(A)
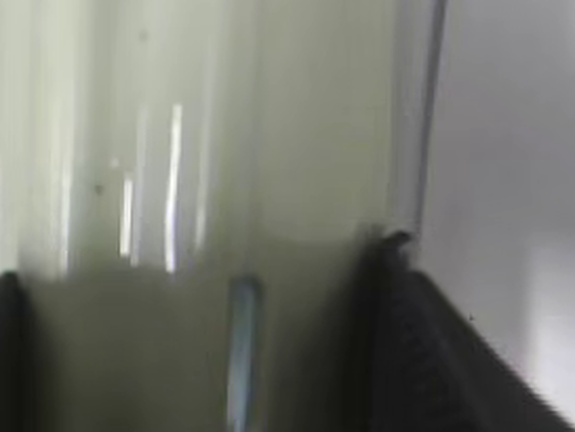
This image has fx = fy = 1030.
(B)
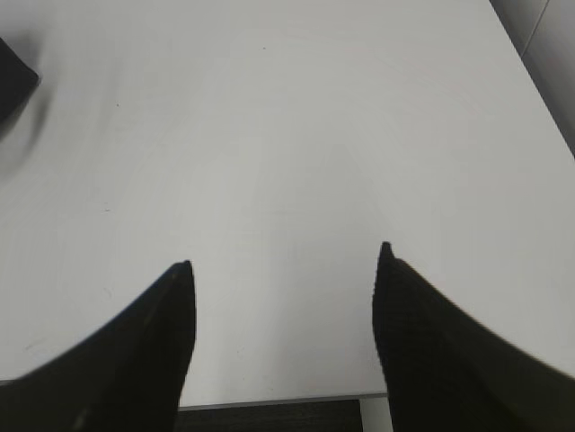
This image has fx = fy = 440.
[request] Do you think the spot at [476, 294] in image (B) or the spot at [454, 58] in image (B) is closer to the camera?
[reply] The spot at [476, 294] in image (B)
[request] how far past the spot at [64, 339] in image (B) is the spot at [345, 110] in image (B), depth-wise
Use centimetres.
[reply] Around 13.1 centimeters
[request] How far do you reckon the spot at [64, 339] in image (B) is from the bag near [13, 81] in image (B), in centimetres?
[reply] Around 28.6 centimeters
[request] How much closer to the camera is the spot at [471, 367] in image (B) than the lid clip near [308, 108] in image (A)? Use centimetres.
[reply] 2.6 centimeters
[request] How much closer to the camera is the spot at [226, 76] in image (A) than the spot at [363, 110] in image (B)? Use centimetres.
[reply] 36.6 centimeters
